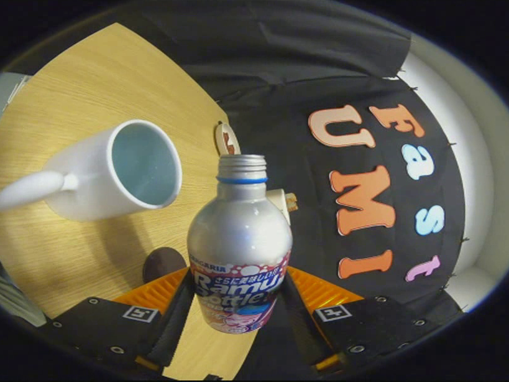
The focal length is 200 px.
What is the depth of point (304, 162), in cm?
82.7
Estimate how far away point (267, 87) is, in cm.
84.2
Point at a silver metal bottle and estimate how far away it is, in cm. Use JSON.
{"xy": [239, 240], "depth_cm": 9.9}
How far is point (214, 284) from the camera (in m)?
0.11
